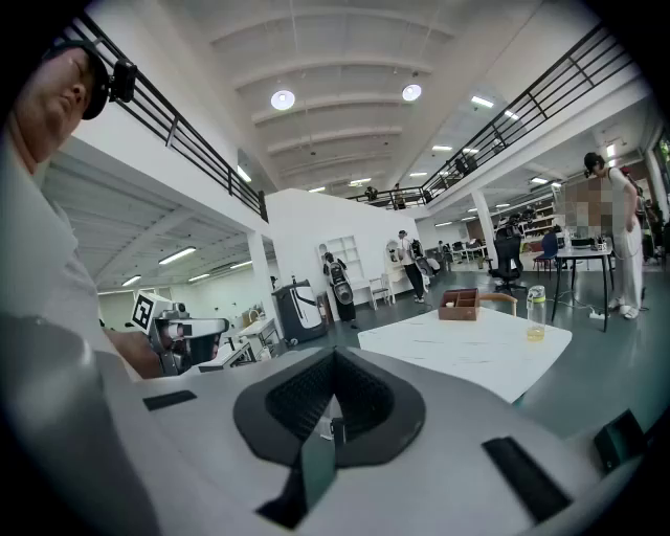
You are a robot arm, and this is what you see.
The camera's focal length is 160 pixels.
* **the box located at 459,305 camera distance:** 2.2 feet.
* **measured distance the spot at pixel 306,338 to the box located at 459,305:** 8.2 feet.
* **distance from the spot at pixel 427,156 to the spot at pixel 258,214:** 26.6 feet.
